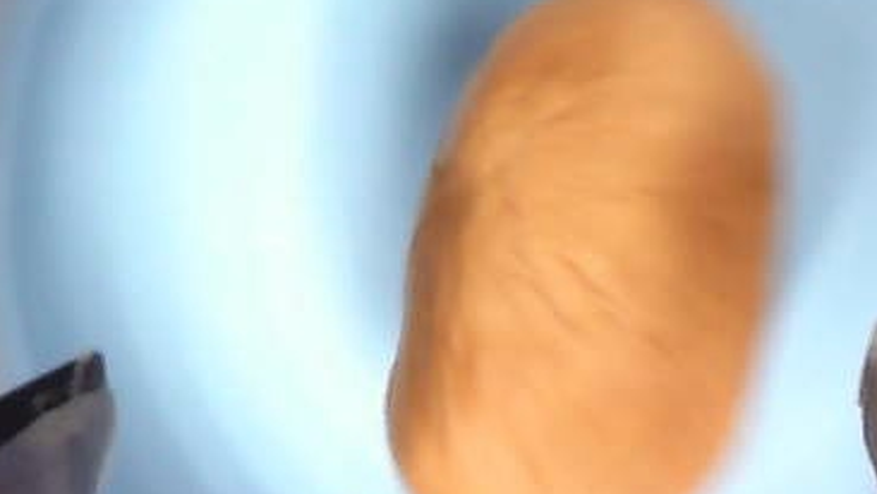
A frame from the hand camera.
How long is a straight line from the fingertips to the plate seen at <216, 82> (centimetres)? Format: JSON
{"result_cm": 8.6}
